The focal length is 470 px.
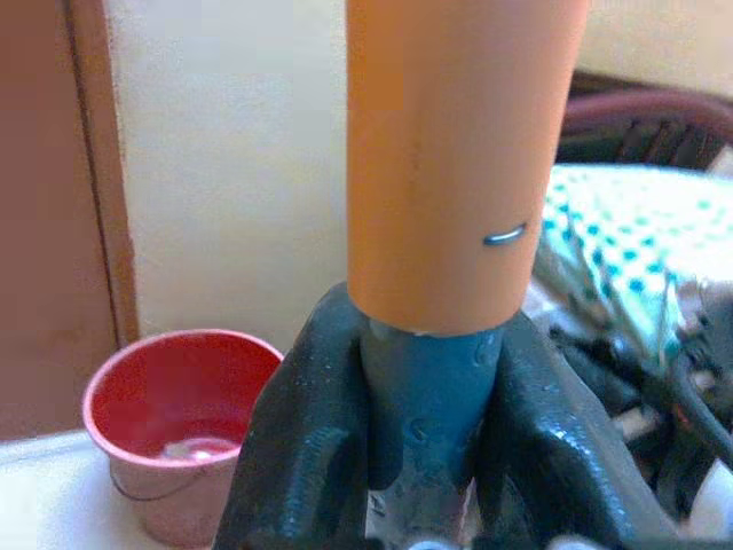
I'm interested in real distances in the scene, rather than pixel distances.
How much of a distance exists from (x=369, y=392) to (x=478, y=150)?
0.036 metres

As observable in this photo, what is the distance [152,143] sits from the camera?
0.610 m

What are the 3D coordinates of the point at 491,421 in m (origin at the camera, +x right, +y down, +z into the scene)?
(0.018, 0.021, 0.068)

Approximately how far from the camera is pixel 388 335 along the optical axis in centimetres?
6.0

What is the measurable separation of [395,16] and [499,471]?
60mm

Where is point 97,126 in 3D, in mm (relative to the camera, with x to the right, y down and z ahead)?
(-327, -176, 555)

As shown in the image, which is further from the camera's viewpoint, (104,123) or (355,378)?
(104,123)

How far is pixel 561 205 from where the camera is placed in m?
0.620

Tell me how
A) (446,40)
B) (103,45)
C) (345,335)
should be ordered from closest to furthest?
(446,40) < (345,335) < (103,45)

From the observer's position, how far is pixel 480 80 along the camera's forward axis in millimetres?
51

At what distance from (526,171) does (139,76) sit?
0.629 meters

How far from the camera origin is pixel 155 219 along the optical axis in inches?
26.69

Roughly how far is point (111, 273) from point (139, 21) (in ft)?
1.142

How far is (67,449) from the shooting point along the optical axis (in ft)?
2.647

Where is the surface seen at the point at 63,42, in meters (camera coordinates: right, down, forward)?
(-0.329, -0.247, 0.497)

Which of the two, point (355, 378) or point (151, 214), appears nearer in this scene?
point (355, 378)

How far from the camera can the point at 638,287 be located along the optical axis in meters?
0.504

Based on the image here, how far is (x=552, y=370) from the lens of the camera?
0.217 ft

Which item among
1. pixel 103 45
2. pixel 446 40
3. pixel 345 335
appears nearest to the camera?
pixel 446 40

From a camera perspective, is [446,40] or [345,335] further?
[345,335]

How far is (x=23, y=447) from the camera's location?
2.613 feet

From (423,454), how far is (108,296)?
0.760m

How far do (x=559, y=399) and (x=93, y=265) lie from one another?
737mm
